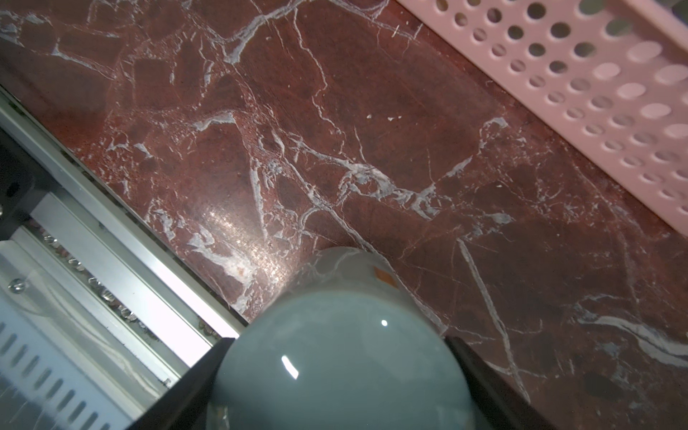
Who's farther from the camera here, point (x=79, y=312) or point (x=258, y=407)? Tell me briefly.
Point (x=79, y=312) is the farther one.
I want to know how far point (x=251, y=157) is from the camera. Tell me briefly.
About 17.5 centimetres.
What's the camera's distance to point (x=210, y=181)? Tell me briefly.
Estimated at 17.6 centimetres.
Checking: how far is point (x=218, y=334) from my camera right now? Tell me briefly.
Its depth is about 17.4 centimetres.
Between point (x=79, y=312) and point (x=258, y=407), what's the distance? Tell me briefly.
Estimated: 19.5 centimetres.
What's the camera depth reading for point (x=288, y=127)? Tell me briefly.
Depth: 17.5 centimetres.
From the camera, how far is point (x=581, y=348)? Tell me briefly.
It's about 16.8 centimetres away.
